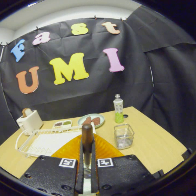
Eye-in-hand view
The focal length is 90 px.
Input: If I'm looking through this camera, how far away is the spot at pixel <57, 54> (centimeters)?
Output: 68.9 centimeters.
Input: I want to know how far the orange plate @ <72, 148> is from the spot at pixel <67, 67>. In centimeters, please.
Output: 80.8 centimeters.
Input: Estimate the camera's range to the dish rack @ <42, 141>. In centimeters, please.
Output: 37.5 centimeters.
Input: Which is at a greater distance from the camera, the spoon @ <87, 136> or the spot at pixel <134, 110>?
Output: The spot at pixel <134, 110>.
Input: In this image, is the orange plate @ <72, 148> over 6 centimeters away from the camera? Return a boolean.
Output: True
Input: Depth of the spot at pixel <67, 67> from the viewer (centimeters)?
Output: 73.9 centimeters.
